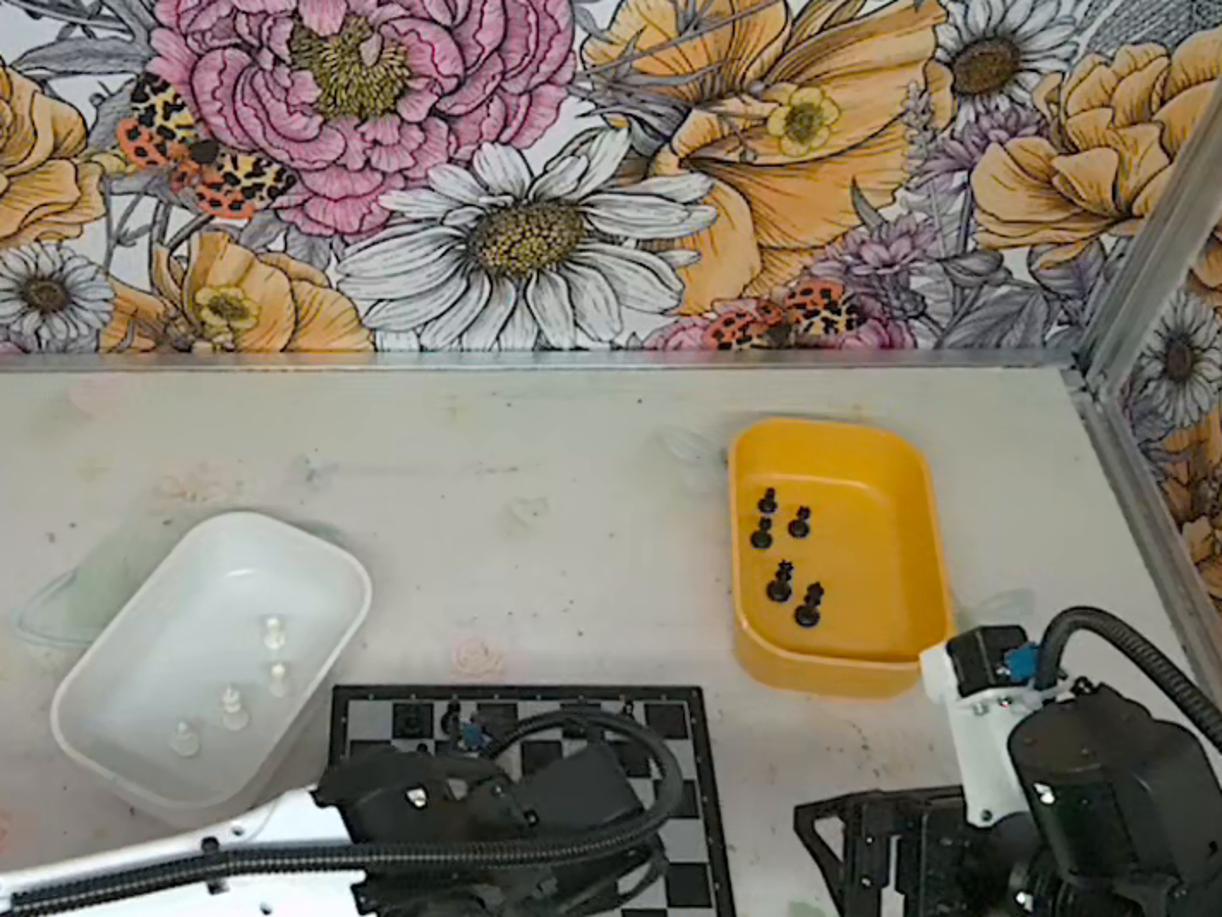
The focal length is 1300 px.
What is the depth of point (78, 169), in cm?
112.3
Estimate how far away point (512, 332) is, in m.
1.28
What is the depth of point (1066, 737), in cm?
53.4
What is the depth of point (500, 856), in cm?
58.3
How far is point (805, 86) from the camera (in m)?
1.07
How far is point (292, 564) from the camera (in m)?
1.04
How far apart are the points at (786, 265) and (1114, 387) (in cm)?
36.9
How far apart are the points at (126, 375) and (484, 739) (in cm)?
67.6
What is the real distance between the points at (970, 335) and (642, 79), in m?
0.46
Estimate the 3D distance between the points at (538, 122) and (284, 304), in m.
0.30
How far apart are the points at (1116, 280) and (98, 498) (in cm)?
96.4
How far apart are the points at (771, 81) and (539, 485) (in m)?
0.39
